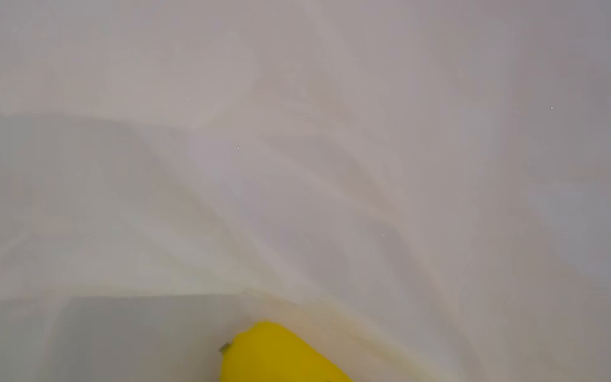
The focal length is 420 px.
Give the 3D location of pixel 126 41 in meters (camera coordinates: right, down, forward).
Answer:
(-0.142, -0.111, 0.319)

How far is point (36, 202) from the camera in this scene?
20.7 cm

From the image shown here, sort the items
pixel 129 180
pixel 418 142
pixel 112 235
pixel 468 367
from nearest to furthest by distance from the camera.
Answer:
pixel 112 235, pixel 129 180, pixel 468 367, pixel 418 142

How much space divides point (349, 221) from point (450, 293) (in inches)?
2.99

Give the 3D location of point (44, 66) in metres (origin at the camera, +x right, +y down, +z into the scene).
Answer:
(-0.183, -0.085, 0.269)

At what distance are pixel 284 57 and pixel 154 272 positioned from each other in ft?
0.79

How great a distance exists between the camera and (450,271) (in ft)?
1.02

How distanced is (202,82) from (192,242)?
14.0cm

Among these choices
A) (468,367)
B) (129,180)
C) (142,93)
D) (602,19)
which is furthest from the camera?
(602,19)

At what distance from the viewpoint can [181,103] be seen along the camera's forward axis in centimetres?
30.3

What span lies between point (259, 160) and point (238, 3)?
19.4 centimetres

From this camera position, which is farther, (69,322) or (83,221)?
(83,221)

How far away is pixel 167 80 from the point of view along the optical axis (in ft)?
1.02

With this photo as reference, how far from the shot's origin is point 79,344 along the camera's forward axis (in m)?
0.17

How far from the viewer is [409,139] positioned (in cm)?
38.8

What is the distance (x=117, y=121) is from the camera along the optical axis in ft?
0.88

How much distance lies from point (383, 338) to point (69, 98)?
247 mm

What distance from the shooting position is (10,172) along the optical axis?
0.690ft

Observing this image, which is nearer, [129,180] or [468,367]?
[129,180]

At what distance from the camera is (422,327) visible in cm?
27.2

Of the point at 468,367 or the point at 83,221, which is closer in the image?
the point at 83,221

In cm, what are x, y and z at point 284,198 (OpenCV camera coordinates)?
(-1.6, 0.5, 28.9)

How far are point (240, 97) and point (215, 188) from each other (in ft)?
0.30
